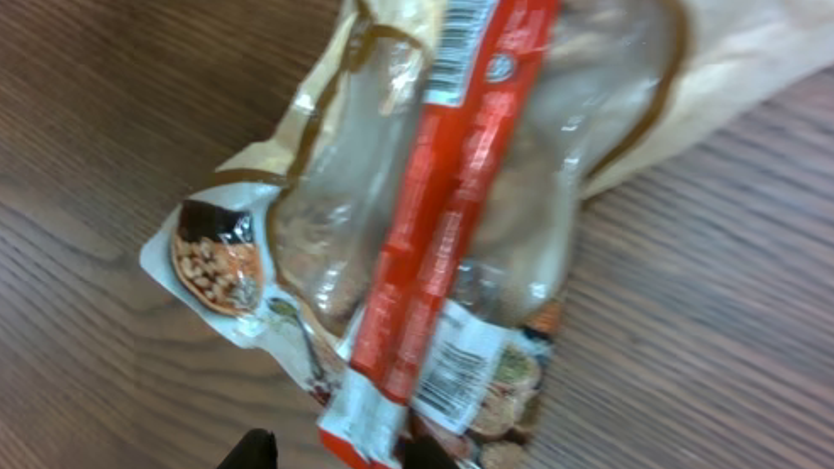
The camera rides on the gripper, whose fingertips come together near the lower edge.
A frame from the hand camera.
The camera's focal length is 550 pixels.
Find the left/right offset of the white barcode label at column 470, row 12 relative to the tips of the gripper. Use m. -> Right by 0.034 m
Seen from my wrist camera, is the white barcode label at column 470, row 12 above or below my line, and how far? Use m. -> Up by 0.070 m
